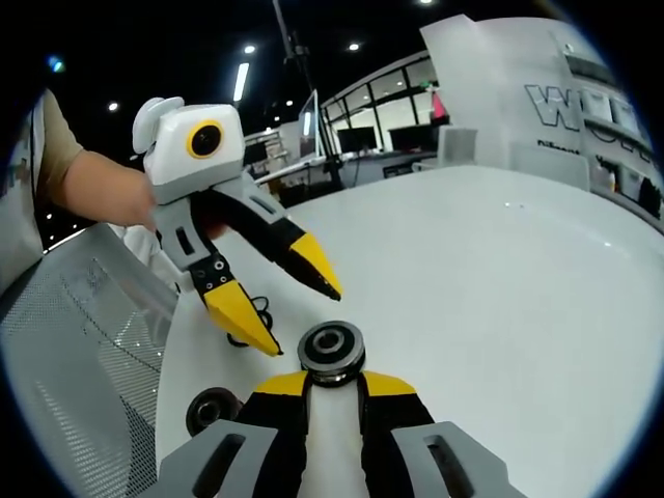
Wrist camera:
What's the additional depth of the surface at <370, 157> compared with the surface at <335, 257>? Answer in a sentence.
Compared with the surface at <335, 257>, the surface at <370, 157> is farther from the lens by 184 cm.
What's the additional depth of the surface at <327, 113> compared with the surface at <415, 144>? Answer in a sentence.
Compared with the surface at <415, 144>, the surface at <327, 113> is farther from the lens by 153 cm.
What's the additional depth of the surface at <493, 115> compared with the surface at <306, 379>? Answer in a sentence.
Compared with the surface at <306, 379>, the surface at <493, 115> is farther from the lens by 120 cm.
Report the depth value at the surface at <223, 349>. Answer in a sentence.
The camera is separated from the surface at <223, 349> by 16 cm.
